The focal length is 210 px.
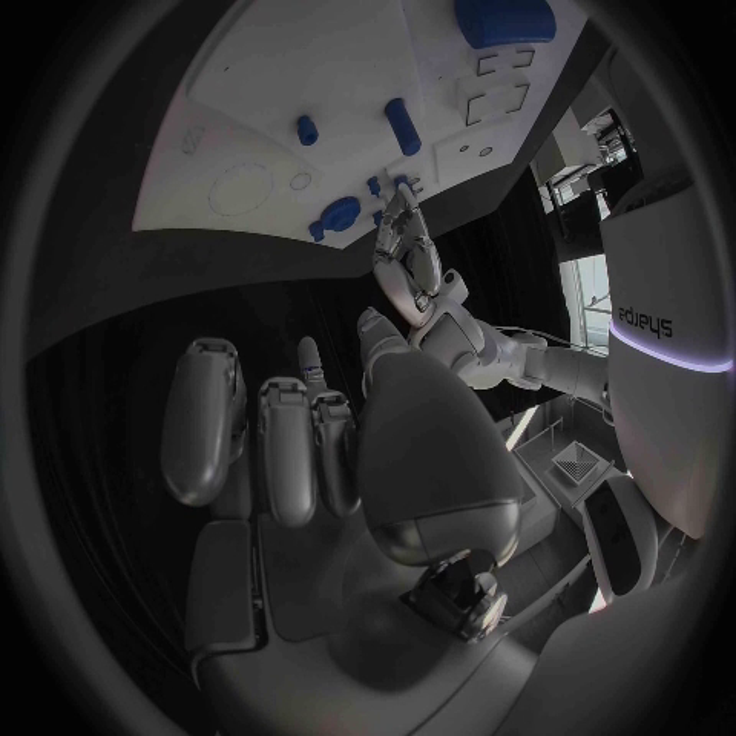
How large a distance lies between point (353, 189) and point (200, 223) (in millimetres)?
188

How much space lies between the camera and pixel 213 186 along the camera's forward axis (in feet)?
0.390

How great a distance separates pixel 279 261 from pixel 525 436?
9.593 ft

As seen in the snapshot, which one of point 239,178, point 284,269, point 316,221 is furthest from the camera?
point 284,269

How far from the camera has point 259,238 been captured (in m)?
0.239

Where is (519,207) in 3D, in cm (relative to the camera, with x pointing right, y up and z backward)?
(113.7, 93.1, -107.1)

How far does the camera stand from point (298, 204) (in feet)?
0.696

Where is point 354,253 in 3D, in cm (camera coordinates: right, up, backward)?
(-2.2, 24.7, -52.7)

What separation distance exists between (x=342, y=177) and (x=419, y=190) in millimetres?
151

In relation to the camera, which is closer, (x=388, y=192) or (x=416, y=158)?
(x=416, y=158)

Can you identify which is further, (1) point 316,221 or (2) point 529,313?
(2) point 529,313

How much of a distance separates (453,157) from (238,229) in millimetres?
287

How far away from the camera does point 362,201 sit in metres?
0.274

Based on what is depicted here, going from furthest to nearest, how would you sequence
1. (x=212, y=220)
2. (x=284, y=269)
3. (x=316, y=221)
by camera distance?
(x=284, y=269), (x=316, y=221), (x=212, y=220)

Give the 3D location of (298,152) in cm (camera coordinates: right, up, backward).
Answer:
(-5.1, 13.6, -12.4)

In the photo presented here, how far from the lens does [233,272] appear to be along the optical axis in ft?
0.925

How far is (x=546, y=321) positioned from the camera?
123.1cm

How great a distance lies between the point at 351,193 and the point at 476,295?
51.20 inches

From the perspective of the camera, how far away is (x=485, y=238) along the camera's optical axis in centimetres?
116.7

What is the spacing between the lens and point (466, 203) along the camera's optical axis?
0.432 m

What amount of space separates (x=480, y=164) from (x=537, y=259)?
58.13 inches

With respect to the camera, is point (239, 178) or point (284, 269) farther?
point (284, 269)

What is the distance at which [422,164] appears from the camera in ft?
0.707
